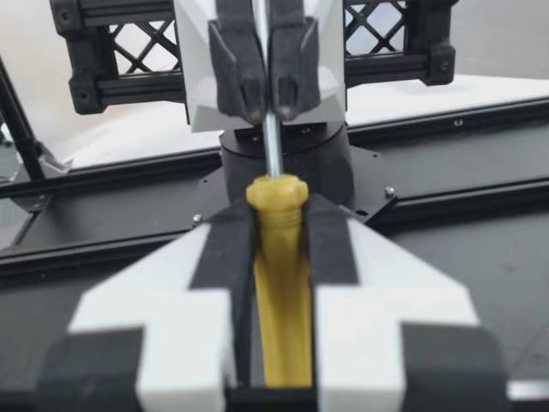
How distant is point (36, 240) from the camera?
0.605m

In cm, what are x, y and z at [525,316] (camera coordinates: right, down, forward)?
(19.2, 7.7, 41.3)

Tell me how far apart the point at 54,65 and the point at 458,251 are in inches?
20.15

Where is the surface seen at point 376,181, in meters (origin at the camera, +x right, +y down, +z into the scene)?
(0.106, -0.033, 0.556)

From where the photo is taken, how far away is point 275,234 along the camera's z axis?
11.6 cm

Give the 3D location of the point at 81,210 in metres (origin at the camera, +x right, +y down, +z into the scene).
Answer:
(-0.224, -0.004, 0.646)

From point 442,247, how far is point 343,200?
3.98 inches

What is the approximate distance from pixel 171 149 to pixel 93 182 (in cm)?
10.7

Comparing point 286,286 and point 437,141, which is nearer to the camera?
point 286,286

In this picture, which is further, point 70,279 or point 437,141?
point 437,141

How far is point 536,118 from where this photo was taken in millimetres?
670

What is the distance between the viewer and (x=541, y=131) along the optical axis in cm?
64.2

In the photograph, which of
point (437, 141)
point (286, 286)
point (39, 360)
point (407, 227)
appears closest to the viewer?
point (286, 286)

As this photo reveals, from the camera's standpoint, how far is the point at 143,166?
27.16 inches

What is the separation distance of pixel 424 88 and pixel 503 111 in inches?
5.90

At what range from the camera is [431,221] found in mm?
530

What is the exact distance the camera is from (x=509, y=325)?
407 millimetres

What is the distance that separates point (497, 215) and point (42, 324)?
1.422 ft

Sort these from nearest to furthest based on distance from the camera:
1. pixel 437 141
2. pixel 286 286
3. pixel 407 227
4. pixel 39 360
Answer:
pixel 286 286 → pixel 39 360 → pixel 407 227 → pixel 437 141

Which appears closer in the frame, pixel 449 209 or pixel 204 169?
pixel 449 209

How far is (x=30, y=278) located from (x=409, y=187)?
0.401 m

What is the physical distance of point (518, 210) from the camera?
524 millimetres

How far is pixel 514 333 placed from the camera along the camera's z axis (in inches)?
15.75
